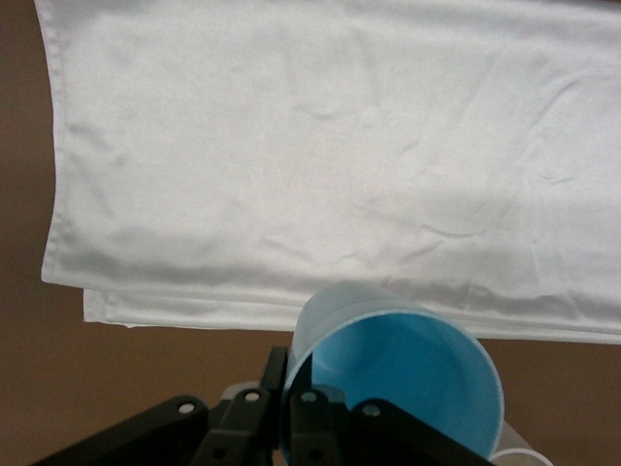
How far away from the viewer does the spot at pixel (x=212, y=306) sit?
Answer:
15.5 inches
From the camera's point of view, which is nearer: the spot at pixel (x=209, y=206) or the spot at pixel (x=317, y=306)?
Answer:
The spot at pixel (x=317, y=306)
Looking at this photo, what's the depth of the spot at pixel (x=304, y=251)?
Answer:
15.3 inches
